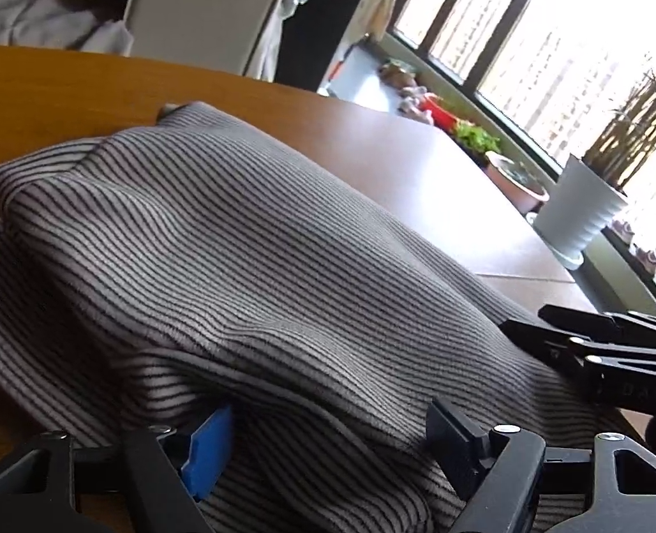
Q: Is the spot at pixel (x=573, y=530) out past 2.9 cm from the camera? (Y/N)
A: Y
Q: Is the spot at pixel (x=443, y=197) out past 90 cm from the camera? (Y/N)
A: N
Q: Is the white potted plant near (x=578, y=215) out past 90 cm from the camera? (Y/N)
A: Y
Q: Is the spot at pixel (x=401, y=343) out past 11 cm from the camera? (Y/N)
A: Y
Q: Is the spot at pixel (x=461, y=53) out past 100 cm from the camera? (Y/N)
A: Y
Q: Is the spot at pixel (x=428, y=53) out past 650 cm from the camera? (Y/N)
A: N
